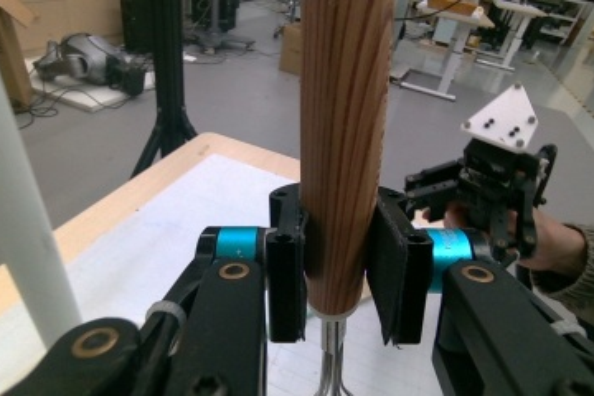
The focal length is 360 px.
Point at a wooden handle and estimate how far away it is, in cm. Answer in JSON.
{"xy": [347, 25], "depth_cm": 7.1}
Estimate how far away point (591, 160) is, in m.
2.576
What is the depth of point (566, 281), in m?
0.387
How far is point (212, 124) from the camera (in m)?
2.097
